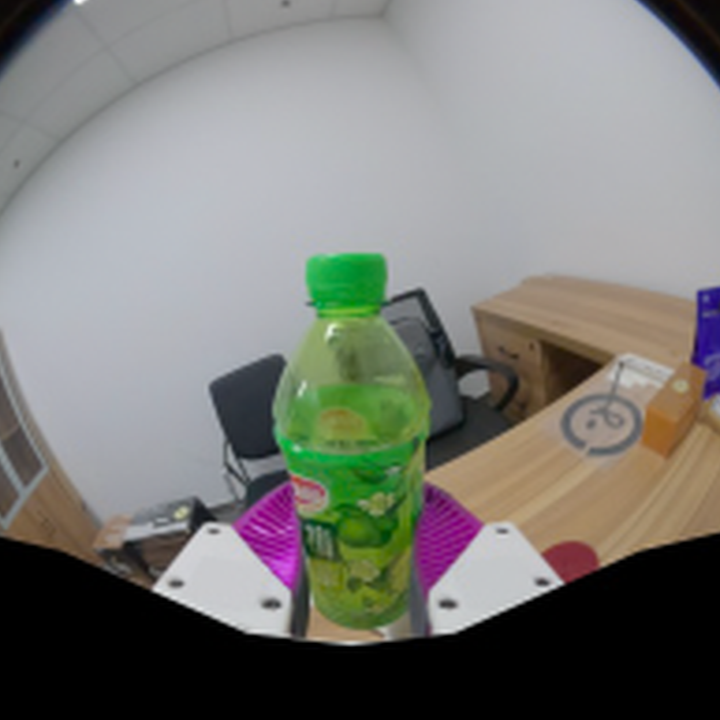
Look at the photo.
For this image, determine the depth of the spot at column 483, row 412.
approximately 3.6 feet

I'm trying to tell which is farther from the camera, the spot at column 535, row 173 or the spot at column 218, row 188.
the spot at column 218, row 188

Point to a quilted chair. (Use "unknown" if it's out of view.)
unknown

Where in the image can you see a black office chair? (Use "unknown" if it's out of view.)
column 255, row 408

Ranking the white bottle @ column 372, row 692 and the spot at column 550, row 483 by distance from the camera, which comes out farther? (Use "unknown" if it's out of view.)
unknown

